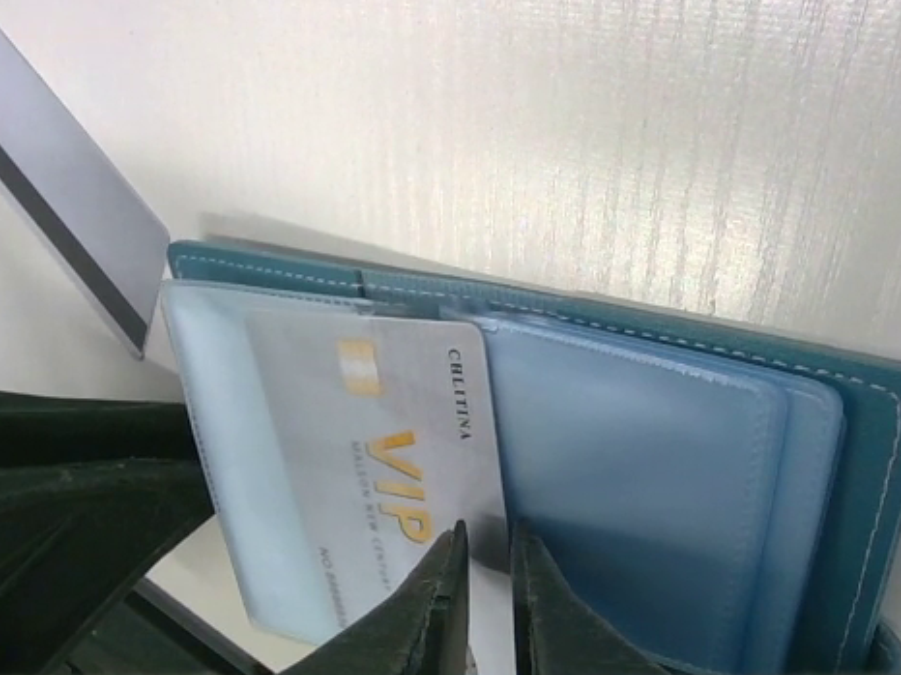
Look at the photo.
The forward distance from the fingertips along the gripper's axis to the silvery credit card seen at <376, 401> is 0.7 inches.
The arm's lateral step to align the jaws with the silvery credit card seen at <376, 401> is 0.8 inches to the left.
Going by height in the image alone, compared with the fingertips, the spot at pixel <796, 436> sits higher.
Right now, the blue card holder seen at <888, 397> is 3.1 inches from the gripper tips.
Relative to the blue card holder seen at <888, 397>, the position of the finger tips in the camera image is lower.
